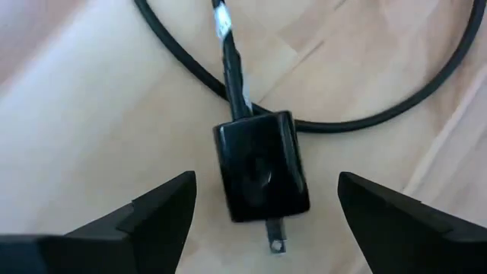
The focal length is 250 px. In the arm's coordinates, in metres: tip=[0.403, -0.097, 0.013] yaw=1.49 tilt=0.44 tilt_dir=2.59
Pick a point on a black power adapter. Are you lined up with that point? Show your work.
Black power adapter: pixel (260, 163)
Going straight down, the gripper lands at: (268, 182)
Offset right in the picture ≈ -0.008 m
Offset up in the picture ≈ 0.009 m
Picture right, in the arm's axes = (cos(yaw), sin(yaw)) = (cos(1.49), sin(1.49)) = (0.081, 0.997)
Picture up, in the arm's axes = (-sin(yaw), cos(yaw)) = (-0.997, 0.081)
Move = offset right × picture right + offset up × picture up = -0.008 × (0.081, 0.997) + 0.009 × (-0.997, 0.081) = (-0.010, -0.007) m
Goal = tip + move = (0.403, -0.097) + (-0.010, -0.007) = (0.393, -0.104) m
Distance to move = √((-0.010)² + (-0.007)²) = 0.012 m
Lined up (within 0.02 m)? 0.012 < 0.02, so yes
